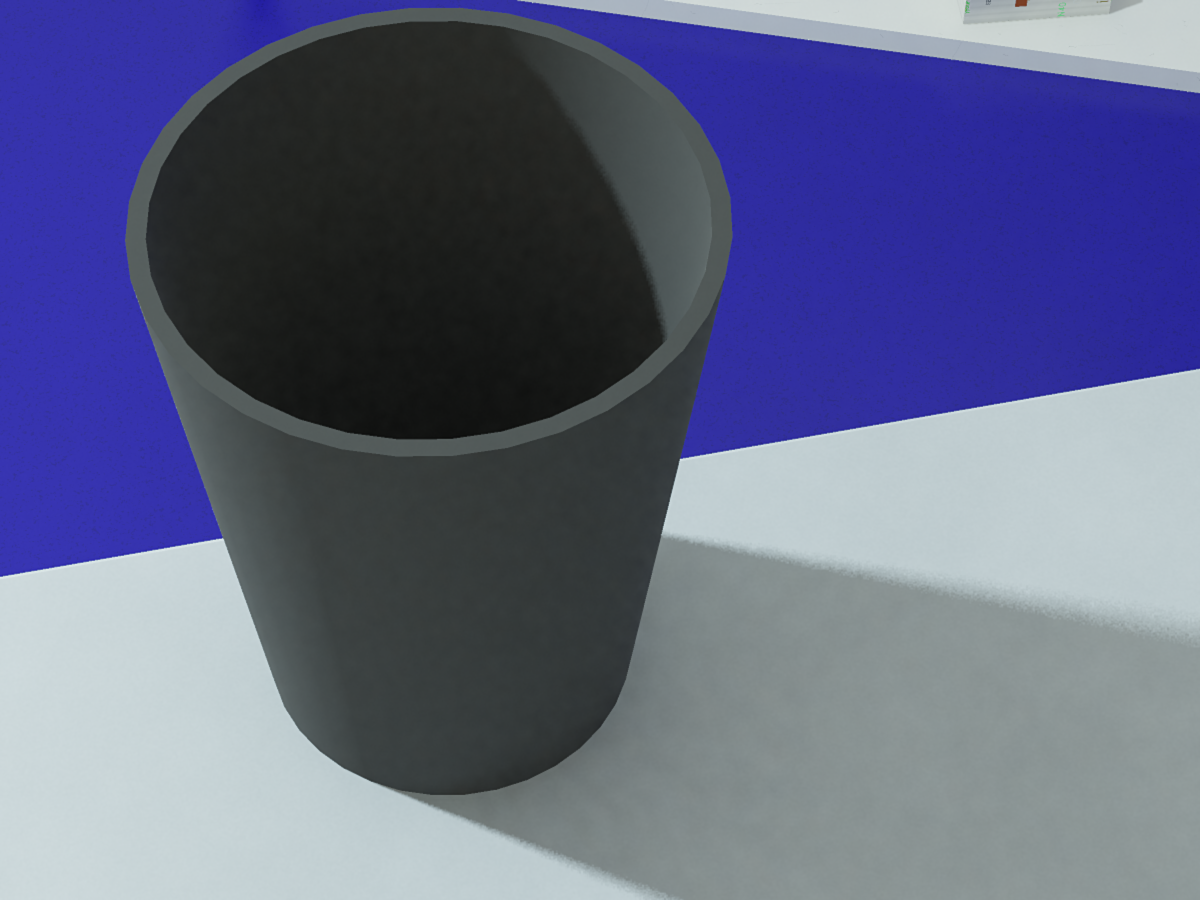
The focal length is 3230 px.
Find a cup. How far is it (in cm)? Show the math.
Pixel: (436, 308)
Opposite edges: (352, 17), (604, 720)
Span in the image = √((604 − 352)² + (720 − 17)²) = 747 px
Actual span ≈ 12.8 cm
Distance = focal length × actual span / span in the image = 3230 × 12.8 / 747 = 55.3 cm
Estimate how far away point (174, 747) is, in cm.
54.8
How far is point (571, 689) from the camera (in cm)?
52.5
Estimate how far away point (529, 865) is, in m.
0.534
